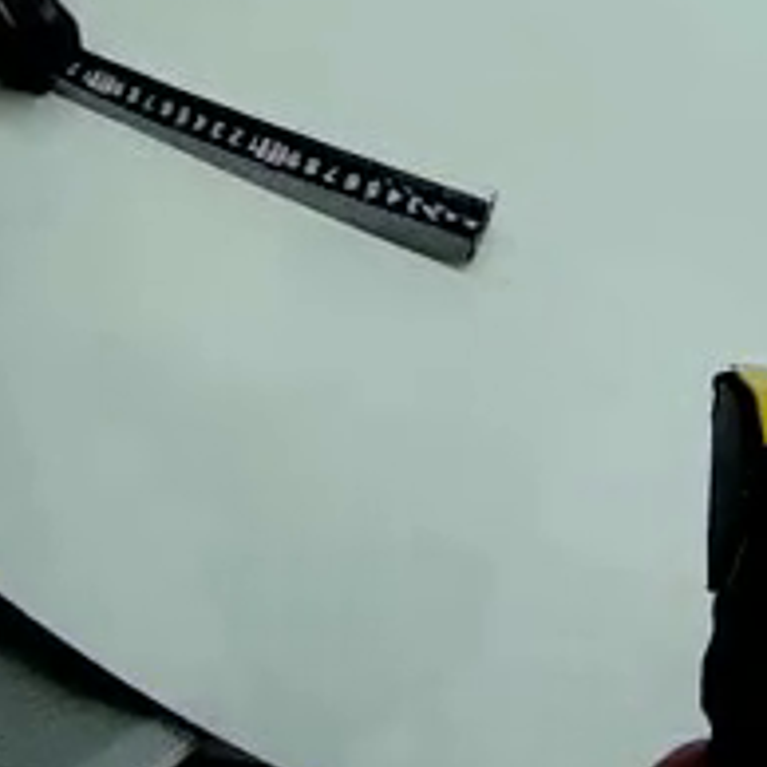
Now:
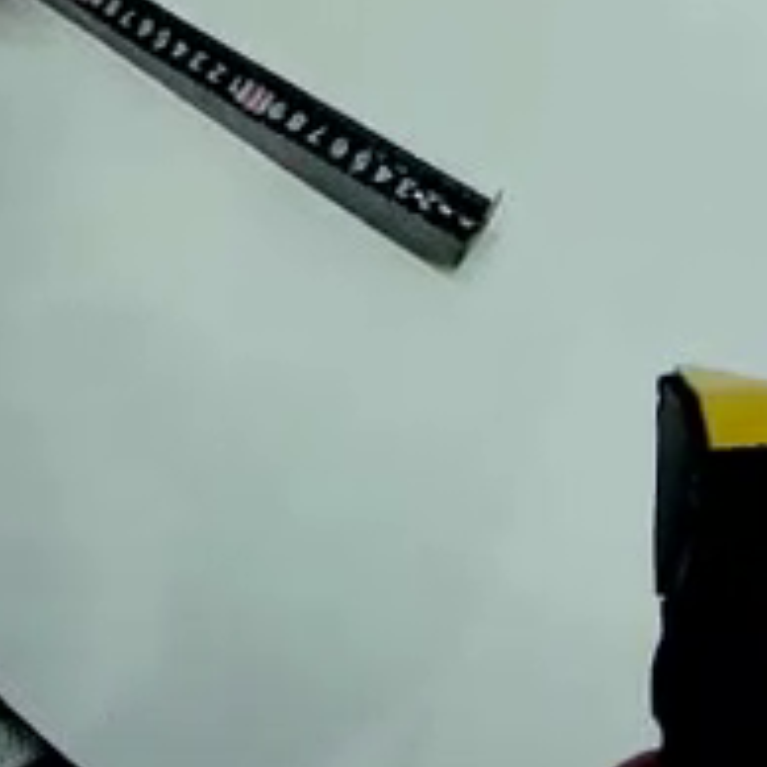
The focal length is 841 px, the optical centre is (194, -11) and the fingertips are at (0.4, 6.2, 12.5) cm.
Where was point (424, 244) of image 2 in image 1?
[438, 249]
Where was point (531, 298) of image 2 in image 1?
[549, 287]
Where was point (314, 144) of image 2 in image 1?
[331, 182]
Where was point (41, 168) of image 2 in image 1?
[93, 241]
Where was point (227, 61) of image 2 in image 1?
[244, 125]
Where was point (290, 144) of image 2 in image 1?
[310, 186]
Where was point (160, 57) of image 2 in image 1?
[182, 131]
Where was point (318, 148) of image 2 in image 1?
[335, 185]
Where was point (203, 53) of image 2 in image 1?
[221, 122]
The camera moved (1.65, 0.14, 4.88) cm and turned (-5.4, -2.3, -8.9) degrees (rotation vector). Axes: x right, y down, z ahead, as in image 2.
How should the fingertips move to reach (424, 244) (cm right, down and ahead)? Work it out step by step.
Same point in image 1: (438, 249)
Lens distortion: too large to triangulate
Estimated depth ≈ 28.3 cm
Right of the camera ≈ 8.2 cm
Down from the camera ≈ 9.1 cm
From the fingertips = (right, down, depth) - fingertips = (8.2, 9.1, 28.3) - (0.4, 6.2, 12.5) = (7.8, 2.9, 15.8) cm
Between the fingers? no
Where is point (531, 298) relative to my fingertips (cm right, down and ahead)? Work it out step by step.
Same point in image 1: (549, 287)
Lens distortion: too large to triangulate
Estimated depth ≈ 27.1 cm
Right of the camera ≈ 12.1 cm
Down from the camera ≈ 11.1 cm
From the fingertips = (right, down, depth) - fingertips = (12.1, 11.1, 27.1) - (0.4, 6.2, 12.5) = (11.7, 4.9, 14.6) cm
Between the fingers? no
